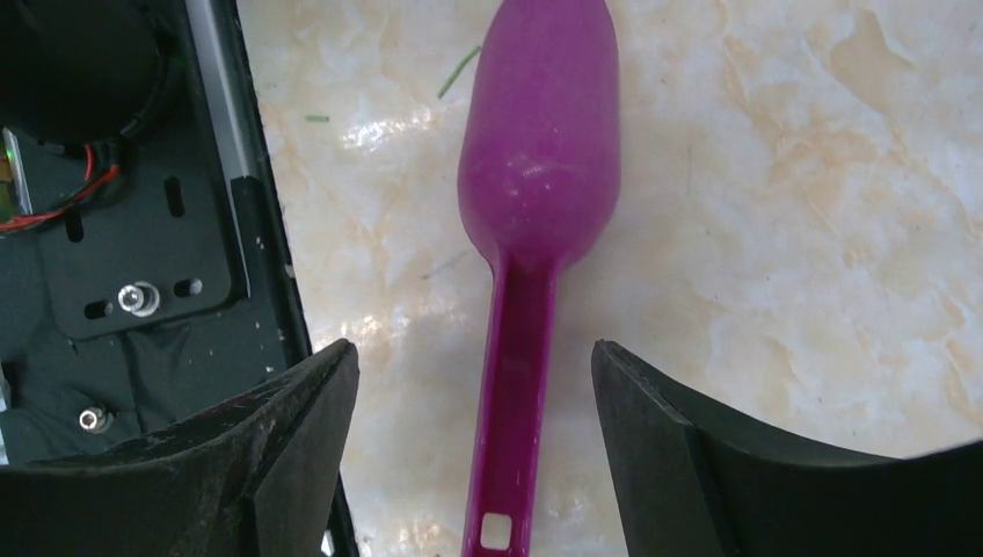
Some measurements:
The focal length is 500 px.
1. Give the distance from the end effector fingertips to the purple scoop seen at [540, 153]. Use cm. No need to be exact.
approximately 7 centimeters
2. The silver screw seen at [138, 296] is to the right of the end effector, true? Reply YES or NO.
NO
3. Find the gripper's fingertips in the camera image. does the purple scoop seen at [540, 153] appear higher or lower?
higher
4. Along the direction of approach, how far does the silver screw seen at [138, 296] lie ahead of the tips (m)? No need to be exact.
approximately 0.04 meters
